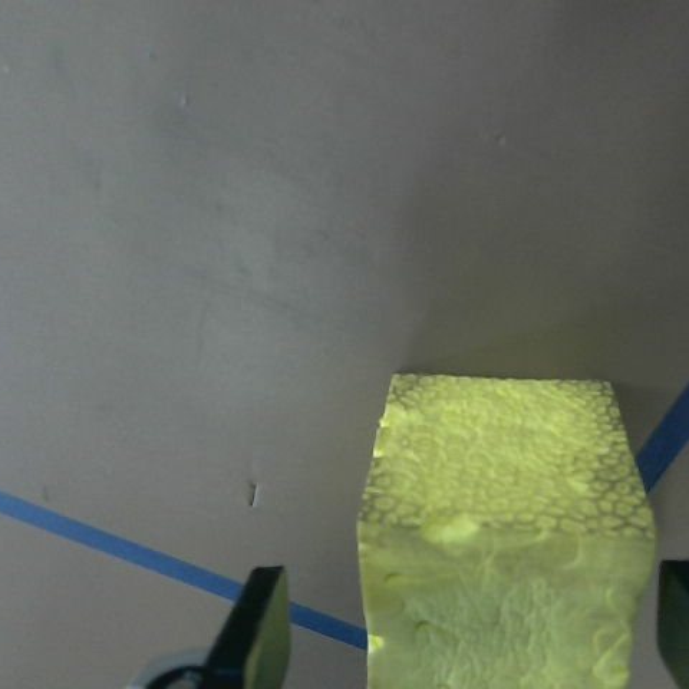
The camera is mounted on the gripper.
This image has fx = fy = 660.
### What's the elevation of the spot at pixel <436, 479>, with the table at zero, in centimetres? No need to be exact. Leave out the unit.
5

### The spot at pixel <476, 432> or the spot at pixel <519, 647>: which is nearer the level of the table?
spot at pixel <476, 432>

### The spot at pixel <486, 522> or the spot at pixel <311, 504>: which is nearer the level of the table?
spot at pixel <311, 504>

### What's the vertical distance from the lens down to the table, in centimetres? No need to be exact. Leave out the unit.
16

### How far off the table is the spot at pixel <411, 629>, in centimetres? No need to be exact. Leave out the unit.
6

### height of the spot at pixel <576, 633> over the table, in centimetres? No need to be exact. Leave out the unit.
6

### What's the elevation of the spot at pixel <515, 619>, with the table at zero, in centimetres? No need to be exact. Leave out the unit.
6

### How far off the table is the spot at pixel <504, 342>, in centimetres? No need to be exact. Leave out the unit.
0

